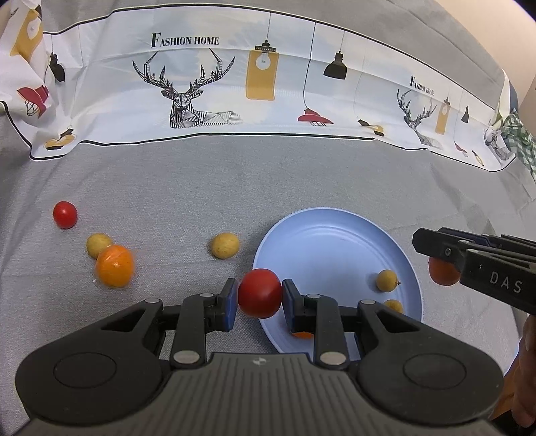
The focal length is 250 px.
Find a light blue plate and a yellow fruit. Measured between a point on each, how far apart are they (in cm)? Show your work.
Light blue plate: at (334, 253), depth ≈ 28.5 cm
Yellow fruit: at (226, 244), depth ≈ 25.1 cm
Gap in the image plane ≈ 12.2 cm
Depth gap = 28.5 − 25.1 = 3.4 cm
Total distance = √(gap in the image plane² + depth gap²) = √(12.2² + 3.4²) = 12.7 cm
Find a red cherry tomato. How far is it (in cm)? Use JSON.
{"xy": [66, 215], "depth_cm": 21.5}
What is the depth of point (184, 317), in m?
0.084
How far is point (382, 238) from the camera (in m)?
0.292
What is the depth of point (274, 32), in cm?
38.6
